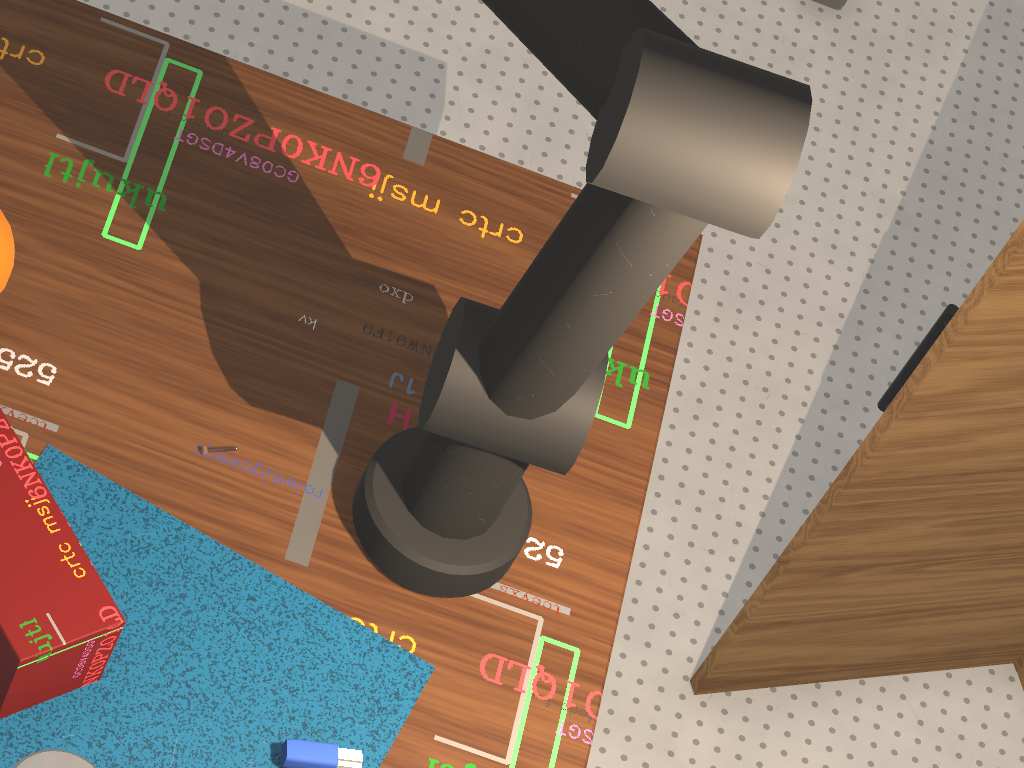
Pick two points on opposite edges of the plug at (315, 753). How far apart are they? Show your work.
Real span ≈ 4.7 cm
Edge pixels: (281, 753), (361, 753)
Span in the image = 361 − 281 = 80 px
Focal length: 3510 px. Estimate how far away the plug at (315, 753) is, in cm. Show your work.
Distance = focal length × real span ÷ span in the image = 3510 × 4.7 ÷ 80 = 206.2 cm
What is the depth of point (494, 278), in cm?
225.4
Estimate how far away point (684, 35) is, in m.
1.750
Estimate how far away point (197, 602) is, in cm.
204.8
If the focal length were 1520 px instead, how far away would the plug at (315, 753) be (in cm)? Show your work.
Distance = focal length × real span ÷ span in the image = 1520 × 4.7 ÷ 80 = 89.3 cm
